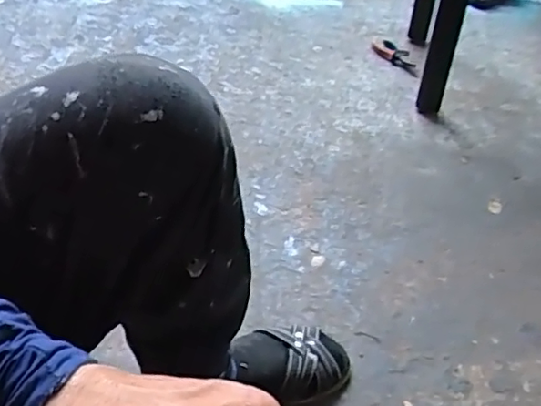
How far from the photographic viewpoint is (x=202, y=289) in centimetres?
45.9

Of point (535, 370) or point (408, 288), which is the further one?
point (408, 288)

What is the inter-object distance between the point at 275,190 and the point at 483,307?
0.393 meters

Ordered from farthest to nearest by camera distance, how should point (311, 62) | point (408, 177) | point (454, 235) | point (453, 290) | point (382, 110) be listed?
point (311, 62), point (382, 110), point (408, 177), point (454, 235), point (453, 290)

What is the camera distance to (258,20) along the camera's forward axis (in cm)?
160.5

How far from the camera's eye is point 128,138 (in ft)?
1.066

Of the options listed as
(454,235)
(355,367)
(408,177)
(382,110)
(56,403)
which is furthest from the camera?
(382,110)

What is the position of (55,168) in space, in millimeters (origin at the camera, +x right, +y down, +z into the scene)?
(-119, -19, 321)

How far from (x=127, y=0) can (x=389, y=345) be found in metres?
1.259

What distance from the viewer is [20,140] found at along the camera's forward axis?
1.068 feet

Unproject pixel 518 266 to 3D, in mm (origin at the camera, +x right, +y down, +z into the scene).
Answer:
(390, 99, 917)

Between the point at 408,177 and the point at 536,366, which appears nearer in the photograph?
the point at 536,366

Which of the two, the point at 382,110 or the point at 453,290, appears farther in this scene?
the point at 382,110

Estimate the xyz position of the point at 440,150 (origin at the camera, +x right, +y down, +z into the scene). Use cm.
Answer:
(33.4, -10.3, 114.6)

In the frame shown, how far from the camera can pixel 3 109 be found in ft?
1.111

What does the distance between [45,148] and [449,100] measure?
1.118 m

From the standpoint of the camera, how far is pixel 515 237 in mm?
974

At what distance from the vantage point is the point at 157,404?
24.2cm

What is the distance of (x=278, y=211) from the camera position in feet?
3.260

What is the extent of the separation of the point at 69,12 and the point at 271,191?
923 millimetres

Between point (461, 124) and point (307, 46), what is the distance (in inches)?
18.01

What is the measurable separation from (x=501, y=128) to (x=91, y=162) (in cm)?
107.5

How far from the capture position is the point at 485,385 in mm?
760
